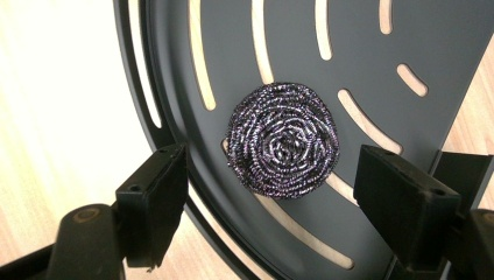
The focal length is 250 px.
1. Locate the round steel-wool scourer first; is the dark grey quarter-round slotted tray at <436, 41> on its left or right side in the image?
Right
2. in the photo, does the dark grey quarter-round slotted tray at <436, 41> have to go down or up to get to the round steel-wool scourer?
Down
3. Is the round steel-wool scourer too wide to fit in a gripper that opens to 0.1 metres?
Nope
